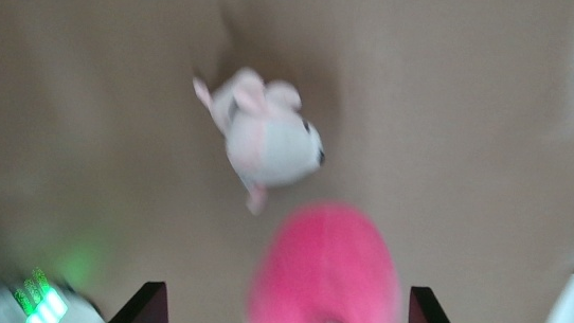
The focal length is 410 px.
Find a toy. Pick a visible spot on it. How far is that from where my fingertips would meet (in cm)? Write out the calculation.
Where the fingertips would meet: at (288, 311), depth: about 16.4 cm
Toy: at (274, 148), depth: about 50.8 cm
Ahead = object depth - fingertip depth = 50.8 - 16.4 = 34.4 cm
Right of the fingertips: about -3.9 cm
Down from the fingertips: about -7.1 cm
Straight-line distance = sqrt(ahead^2 + right^2 + down^2) = sqrt(34.4^2 + (-3.9)^2 + (-7.1)^2) = 35.3 cm
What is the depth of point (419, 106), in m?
0.58
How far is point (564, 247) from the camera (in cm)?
73.6
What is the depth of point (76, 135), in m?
0.59
